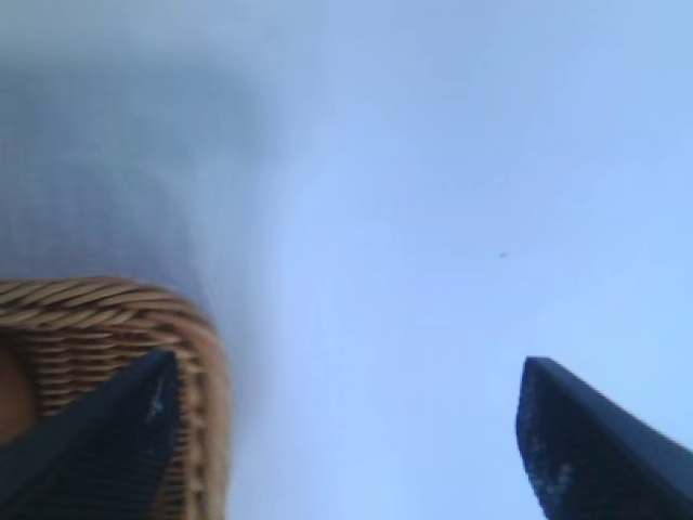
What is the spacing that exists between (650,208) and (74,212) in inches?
11.46

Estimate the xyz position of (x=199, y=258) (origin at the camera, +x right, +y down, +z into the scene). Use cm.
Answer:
(-7.6, 0.5, 28.2)

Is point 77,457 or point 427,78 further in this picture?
point 427,78

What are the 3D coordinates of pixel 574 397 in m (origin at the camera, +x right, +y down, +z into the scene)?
(0.040, 0.026, 0.099)

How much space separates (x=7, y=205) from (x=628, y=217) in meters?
0.312

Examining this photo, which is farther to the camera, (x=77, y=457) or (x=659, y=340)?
(x=659, y=340)

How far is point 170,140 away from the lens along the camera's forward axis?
275 millimetres

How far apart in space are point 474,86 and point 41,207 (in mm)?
223

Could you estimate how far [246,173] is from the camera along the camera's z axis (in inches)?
10.98

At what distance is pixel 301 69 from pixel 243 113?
0.036 metres

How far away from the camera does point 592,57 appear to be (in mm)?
283

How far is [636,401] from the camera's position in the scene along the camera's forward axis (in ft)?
0.980

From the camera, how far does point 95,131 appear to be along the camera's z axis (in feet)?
0.896

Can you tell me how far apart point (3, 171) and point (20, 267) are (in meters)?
0.047

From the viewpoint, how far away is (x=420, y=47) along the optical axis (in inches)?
10.99

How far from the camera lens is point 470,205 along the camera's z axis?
286 millimetres

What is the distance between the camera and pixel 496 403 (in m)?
0.296

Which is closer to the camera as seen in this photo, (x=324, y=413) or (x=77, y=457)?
(x=77, y=457)

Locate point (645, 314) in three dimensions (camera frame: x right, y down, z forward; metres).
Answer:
(0.155, 0.035, 0.294)

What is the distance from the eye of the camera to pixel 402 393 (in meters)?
0.293

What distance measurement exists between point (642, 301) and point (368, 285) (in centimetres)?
14.4
